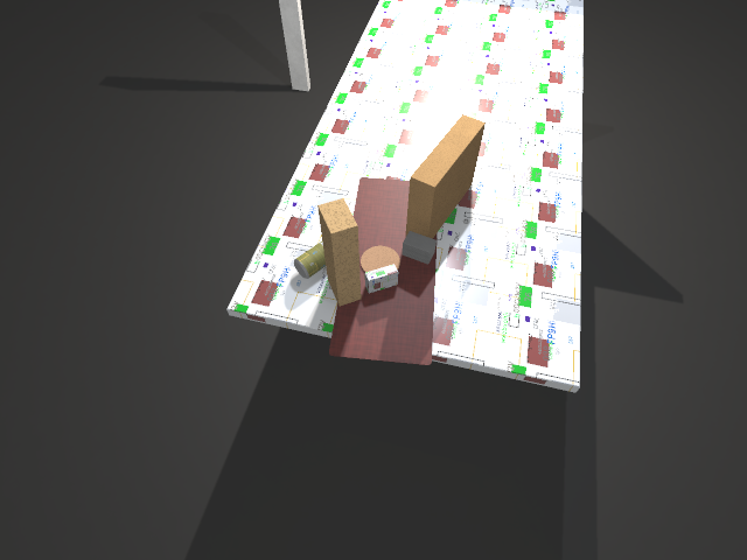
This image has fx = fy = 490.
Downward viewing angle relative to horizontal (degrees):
55
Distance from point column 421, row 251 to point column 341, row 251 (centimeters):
25.6
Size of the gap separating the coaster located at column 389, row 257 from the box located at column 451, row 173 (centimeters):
5.3
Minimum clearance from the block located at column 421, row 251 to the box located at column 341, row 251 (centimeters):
13.5
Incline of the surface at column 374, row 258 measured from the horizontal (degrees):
0
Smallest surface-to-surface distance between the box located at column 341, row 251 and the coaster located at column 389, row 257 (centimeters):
3.3
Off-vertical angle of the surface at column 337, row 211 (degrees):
90
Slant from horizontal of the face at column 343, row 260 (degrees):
90
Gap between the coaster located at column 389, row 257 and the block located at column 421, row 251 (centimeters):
1.0
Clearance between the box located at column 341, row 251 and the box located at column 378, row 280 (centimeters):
2.1
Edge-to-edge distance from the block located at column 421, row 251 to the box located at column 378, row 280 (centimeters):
6.7
